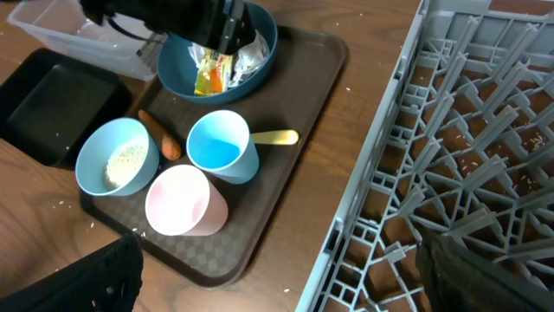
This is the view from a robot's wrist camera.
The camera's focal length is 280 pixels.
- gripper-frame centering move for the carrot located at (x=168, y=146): 15.8 centimetres left, then 8.9 centimetres down
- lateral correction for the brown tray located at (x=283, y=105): Right
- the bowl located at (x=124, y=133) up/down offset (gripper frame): 7.8 centimetres down
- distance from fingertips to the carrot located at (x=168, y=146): 35.7 centimetres
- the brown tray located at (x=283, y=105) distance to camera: 42.9 centimetres
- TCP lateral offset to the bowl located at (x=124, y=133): 23.5 centimetres left
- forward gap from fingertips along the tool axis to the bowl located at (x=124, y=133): 33.4 centimetres
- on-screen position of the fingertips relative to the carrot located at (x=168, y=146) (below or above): Below
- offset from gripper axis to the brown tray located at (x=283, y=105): 1.1 centimetres right, then 3.8 centimetres down
